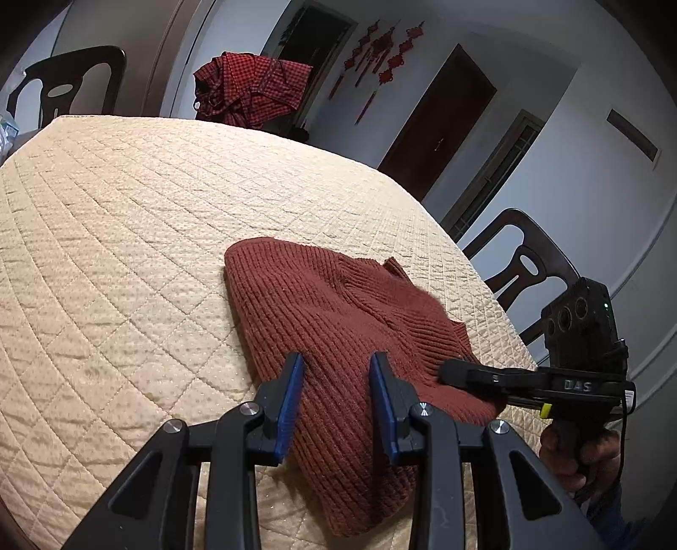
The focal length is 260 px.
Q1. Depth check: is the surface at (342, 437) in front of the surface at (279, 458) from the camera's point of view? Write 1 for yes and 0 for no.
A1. 0

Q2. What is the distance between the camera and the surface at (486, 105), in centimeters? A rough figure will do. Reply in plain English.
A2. About 191 cm from the camera.

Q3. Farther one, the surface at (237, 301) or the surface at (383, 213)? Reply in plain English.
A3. the surface at (383, 213)

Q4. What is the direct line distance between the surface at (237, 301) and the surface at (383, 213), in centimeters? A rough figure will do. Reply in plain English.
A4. Straight line: 32 cm.

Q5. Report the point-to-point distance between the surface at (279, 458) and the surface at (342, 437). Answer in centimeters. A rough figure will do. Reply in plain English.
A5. Somewhere around 4 cm.

